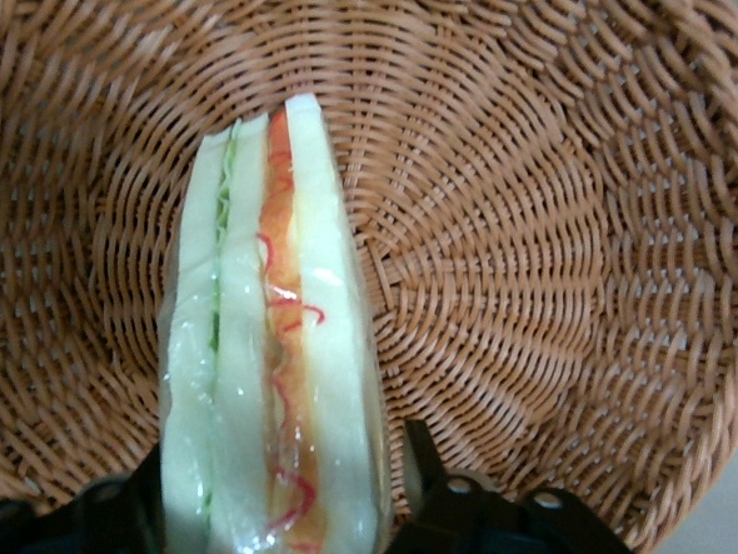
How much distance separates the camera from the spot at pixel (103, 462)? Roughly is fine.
19cm

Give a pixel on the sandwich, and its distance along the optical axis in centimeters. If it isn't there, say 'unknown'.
(272, 354), 12cm

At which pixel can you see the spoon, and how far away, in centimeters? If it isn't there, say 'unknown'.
unknown

